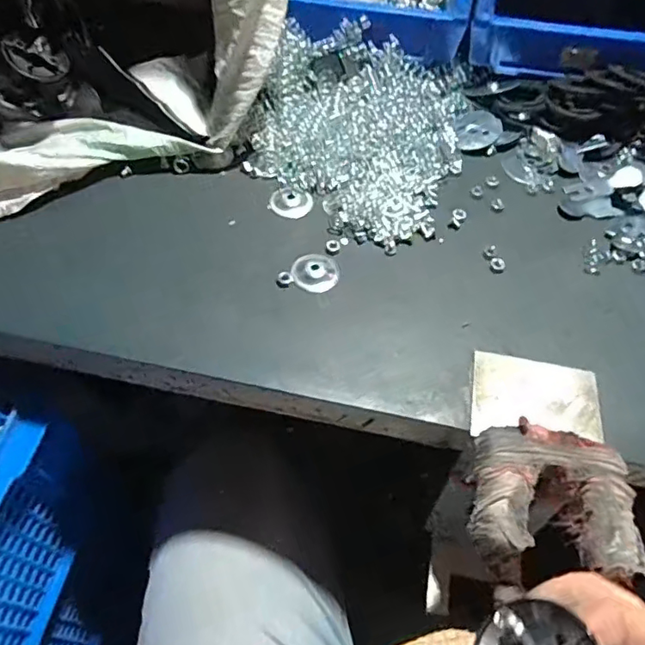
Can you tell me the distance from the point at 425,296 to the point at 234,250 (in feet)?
0.468

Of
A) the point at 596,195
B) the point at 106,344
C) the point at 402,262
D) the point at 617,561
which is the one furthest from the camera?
the point at 596,195

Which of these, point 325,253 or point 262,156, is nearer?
point 325,253

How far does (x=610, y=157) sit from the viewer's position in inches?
18.71

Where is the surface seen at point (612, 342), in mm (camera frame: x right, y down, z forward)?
(191, 13, 360)

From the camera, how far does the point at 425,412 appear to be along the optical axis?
0.327 meters

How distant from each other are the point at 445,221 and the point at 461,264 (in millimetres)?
43

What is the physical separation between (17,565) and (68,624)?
0.146m

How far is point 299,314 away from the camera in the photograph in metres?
0.369

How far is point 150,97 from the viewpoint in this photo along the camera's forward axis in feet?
1.426

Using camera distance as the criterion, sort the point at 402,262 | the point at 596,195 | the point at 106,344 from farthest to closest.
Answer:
the point at 596,195 → the point at 402,262 → the point at 106,344

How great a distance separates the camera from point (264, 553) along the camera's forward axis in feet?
1.409

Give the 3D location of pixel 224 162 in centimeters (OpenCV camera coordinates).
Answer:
(-8.3, -13.5, 46.1)

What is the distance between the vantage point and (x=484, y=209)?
0.430m

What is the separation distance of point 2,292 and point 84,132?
0.150 meters

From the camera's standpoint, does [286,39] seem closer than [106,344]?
No

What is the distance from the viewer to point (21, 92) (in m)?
0.450

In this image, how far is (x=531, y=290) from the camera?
38.4cm

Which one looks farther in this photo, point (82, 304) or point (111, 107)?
point (111, 107)

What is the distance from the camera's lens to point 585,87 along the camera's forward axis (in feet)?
1.493

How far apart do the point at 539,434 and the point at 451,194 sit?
0.221m

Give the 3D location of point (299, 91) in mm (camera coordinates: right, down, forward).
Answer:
(-20, -200, 474)

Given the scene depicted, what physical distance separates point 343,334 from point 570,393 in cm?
14.4
